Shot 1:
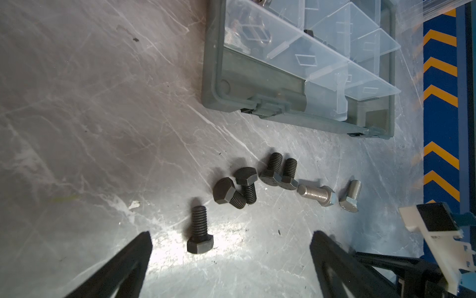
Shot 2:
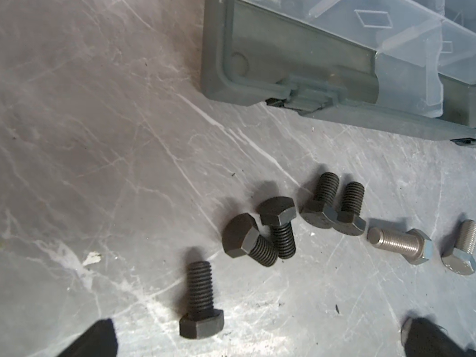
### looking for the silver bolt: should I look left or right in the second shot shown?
Right.

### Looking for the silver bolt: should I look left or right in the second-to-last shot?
Right.

